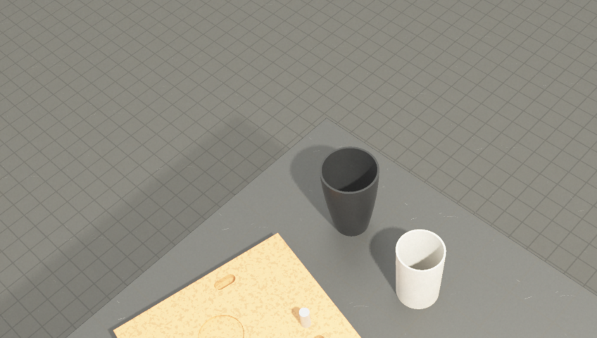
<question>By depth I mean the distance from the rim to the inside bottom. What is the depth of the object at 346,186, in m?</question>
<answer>0.09 metres.</answer>
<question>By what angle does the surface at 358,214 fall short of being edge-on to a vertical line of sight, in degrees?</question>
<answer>7 deg.</answer>
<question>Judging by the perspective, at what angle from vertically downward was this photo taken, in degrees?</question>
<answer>38 deg.</answer>
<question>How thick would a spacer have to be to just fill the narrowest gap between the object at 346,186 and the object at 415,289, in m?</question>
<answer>0.06 metres.</answer>
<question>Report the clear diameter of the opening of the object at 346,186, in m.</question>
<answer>0.06 metres.</answer>
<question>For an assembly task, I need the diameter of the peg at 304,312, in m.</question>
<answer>0.01 metres.</answer>
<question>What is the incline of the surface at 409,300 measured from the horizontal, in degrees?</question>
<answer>88 deg.</answer>
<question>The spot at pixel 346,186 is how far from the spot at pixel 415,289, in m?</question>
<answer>0.15 metres.</answer>
